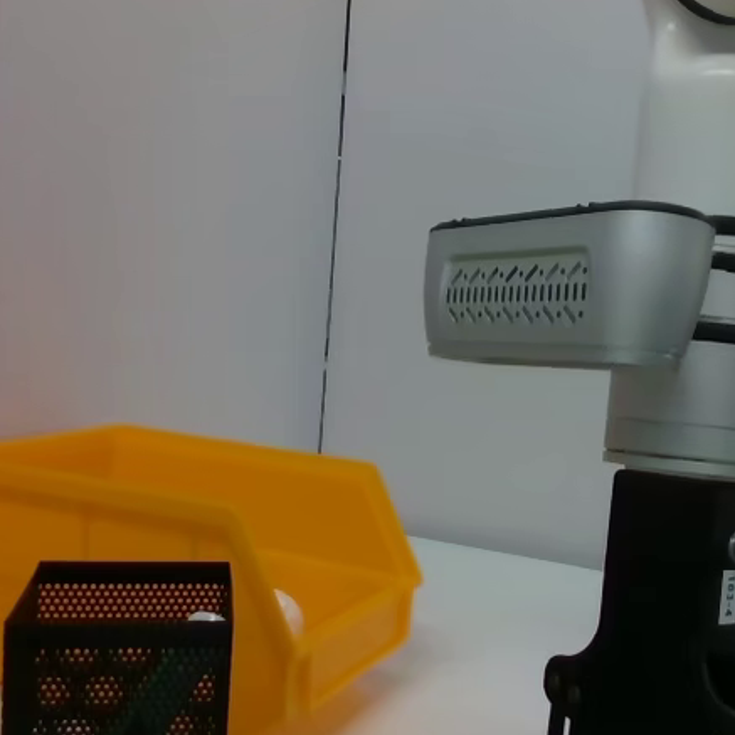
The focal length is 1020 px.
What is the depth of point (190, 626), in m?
0.340
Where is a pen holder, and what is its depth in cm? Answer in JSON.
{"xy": [116, 685], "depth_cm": 34.0}
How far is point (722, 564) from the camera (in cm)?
33.3
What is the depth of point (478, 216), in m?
0.918
